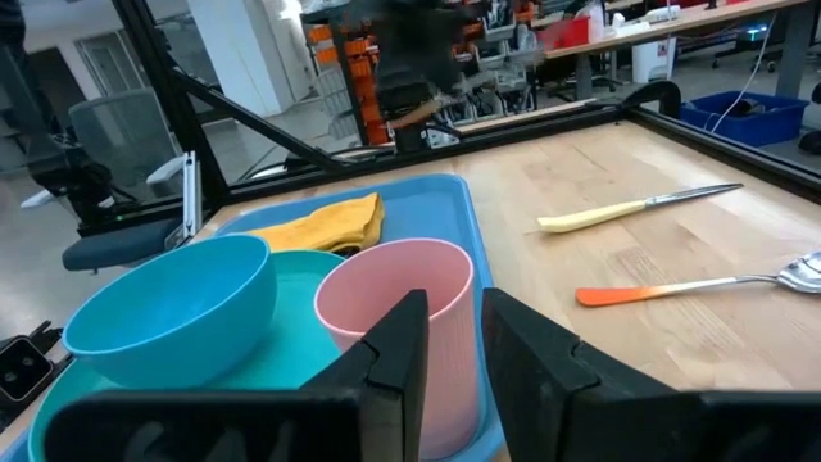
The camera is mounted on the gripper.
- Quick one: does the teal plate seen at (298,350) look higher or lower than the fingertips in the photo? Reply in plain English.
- In the photo, the teal plate seen at (298,350) appears lower than the fingertips.
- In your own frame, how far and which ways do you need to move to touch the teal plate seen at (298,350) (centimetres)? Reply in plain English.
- To get to the teal plate: 10.1 centimetres left, 14.8 centimetres down and 17.9 centimetres forward.
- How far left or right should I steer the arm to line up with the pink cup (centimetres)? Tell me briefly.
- About 1.4 centimetres left, I think.
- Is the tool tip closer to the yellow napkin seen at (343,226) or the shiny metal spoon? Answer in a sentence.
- The shiny metal spoon, it's closer.
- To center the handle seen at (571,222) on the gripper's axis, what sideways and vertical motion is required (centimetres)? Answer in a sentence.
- The sideways and vertical offset from the gripper's axis to the handle seen at (571,222) is 14.6 centimetres right and 7.8 centimetres down.
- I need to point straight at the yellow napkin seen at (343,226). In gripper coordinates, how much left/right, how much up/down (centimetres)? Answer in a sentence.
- The alignment correction needed for the yellow napkin seen at (343,226) in the gripper frame is 8.9 centimetres left and 10.3 centimetres down.
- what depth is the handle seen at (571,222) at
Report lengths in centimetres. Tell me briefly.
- Maybe 40.6 centimetres.
